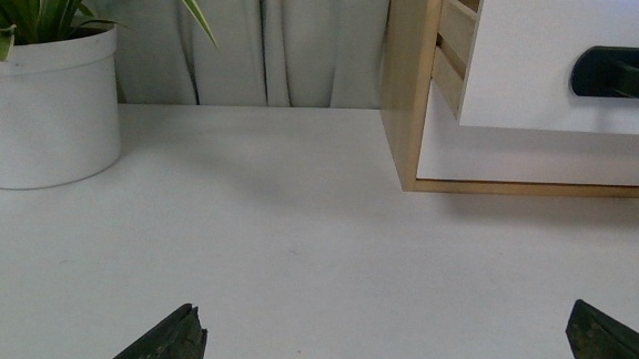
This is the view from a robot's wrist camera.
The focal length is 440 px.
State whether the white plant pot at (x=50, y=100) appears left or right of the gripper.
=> left
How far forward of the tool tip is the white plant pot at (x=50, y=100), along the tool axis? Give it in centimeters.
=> about 31.6 centimeters
